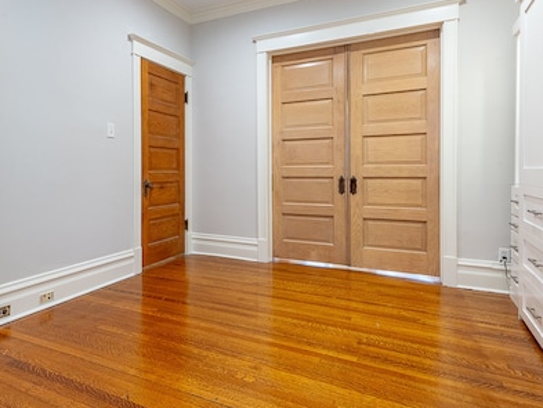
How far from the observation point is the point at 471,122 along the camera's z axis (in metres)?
3.26

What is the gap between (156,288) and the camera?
3004 mm

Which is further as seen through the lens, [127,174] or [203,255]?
[203,255]

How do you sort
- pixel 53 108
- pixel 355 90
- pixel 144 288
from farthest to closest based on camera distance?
pixel 355 90, pixel 144 288, pixel 53 108

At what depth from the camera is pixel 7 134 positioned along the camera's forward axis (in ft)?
7.01

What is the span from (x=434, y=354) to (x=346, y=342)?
437 millimetres

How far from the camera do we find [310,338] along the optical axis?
2.23m

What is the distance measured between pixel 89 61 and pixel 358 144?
99.0 inches

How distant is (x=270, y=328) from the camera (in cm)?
233

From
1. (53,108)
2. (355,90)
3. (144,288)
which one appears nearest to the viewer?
(53,108)

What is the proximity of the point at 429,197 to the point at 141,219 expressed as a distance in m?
2.63

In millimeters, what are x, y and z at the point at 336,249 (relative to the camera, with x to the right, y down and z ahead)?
(610, 443, 3826)

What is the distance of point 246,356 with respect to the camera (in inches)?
77.5

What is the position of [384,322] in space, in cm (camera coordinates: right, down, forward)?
(69, 75, 251)

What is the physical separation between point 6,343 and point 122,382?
0.87m

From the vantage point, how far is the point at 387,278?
11.5ft

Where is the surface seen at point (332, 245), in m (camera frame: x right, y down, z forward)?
(0.57, 0.41, 3.84)

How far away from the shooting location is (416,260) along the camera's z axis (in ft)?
11.7

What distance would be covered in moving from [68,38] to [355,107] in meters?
2.58

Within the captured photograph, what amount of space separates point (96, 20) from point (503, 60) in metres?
3.28

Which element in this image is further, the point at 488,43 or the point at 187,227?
the point at 187,227

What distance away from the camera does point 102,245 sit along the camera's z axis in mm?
2982
